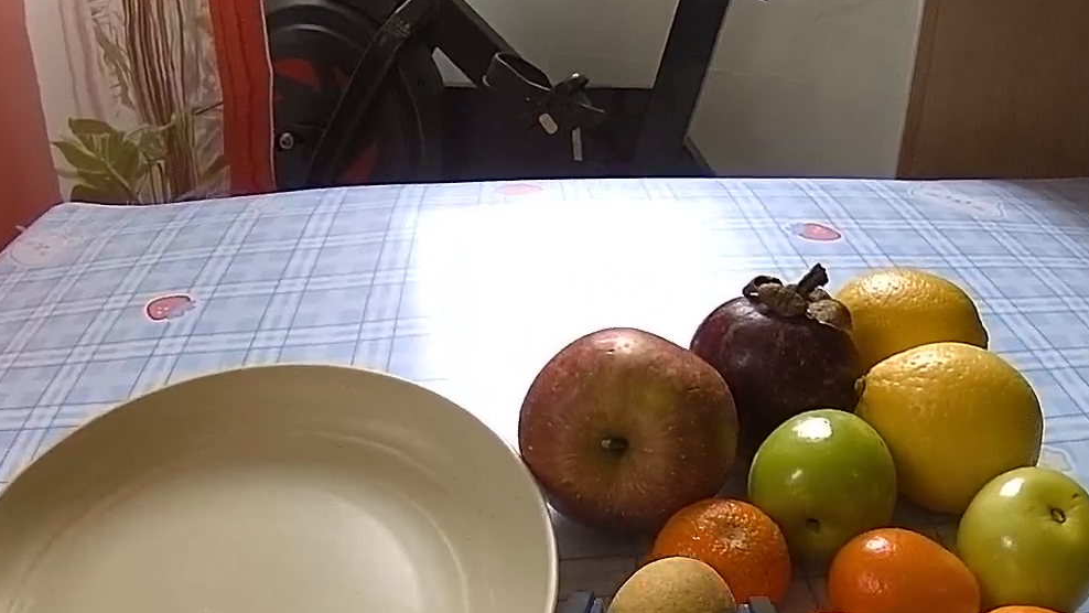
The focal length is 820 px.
Operator: To centre the plate located at (244,525) by extending the frame, which side should I extend, right or left?
Robot: Left.
Operator: In a selfie-style mirrored version of this photo, is the plate located at (244,525) on the left side?
Robot: No.
